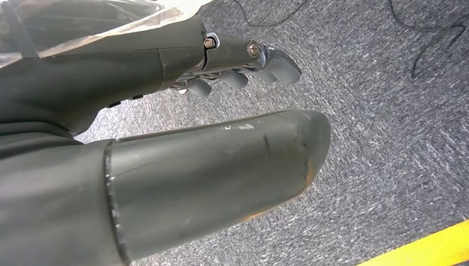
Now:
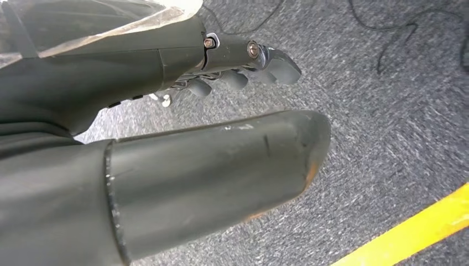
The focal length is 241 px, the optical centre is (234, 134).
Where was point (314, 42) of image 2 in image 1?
[345, 39]
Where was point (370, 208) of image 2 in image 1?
[388, 219]
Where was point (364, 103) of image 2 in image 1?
[393, 107]
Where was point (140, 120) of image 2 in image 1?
[154, 105]
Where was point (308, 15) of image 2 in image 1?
[341, 9]
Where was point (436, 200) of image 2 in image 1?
[464, 219]
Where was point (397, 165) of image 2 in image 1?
[424, 177]
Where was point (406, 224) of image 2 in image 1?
[427, 240]
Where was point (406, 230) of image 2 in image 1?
[426, 247]
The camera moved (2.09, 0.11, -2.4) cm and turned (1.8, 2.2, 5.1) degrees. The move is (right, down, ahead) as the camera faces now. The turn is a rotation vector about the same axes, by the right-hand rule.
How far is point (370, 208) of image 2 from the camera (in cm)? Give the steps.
Match in image 1: (388, 219)
Lens distortion: small
With the camera's turn undone = (388, 219) rotated by (-1.8, -2.2, -5.1) degrees = (384, 212)
Disparity in x = 384 − 370 = 14 px
Pixels from centre = 384 − 234 = 150 px
Depth = (focal length × move right − pixels from centre × move ahead) ÷ disparity = (241 × 2.09 − 150 × (-2.4)) ÷ 14 = (503.69 − (-360)) ÷ 14 = 863.69 ÷ 14 = 61.7 cm
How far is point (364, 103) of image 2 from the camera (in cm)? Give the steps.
Match in image 1: (393, 107)
Lens distortion: small
With the camera's turn undone = (393, 107) rotated by (-1.8, -2.2, -5.1) degrees = (377, 102)
Disparity in x = 377 − 364 = 13 px
Pixels from centre = 377 − 234 = 143 px
Depth = (focal length × move right − pixels from centre × move ahead) ÷ disparity = (241 × 2.09 − 143 × (-2.4)) ÷ 13 = (503.69 − (-343.2)) ÷ 13 = 846.89 ÷ 13 = 65.1 cm
